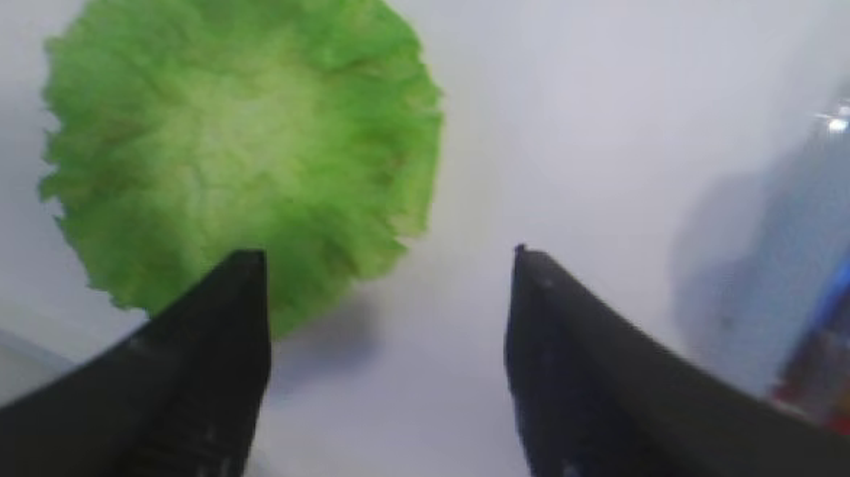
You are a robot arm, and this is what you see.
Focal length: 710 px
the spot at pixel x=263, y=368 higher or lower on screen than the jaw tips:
lower
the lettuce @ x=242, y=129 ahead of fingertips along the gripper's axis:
92 mm
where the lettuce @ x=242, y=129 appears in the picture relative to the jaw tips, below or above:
above
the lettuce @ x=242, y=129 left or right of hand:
left
